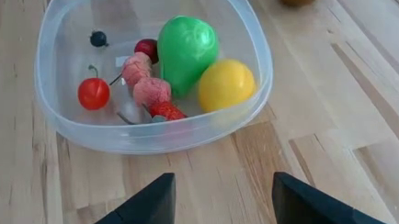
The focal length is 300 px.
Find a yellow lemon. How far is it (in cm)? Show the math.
Pixel: (225, 84)
Opposite edges: (197, 91), (253, 75)
Size in the image = √((253 − 197)² + (91 − 75)²) = 58 px
Physical size ≈ 4.3 cm
Distance from the camera = focal length × physical size ÷ size in the image = 300 × 4.3 ÷ 58 = 22.2 cm
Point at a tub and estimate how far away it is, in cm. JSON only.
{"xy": [116, 55], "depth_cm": 27.5}
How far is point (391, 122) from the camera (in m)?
0.25
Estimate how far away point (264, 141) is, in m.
0.24
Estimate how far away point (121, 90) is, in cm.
25.5
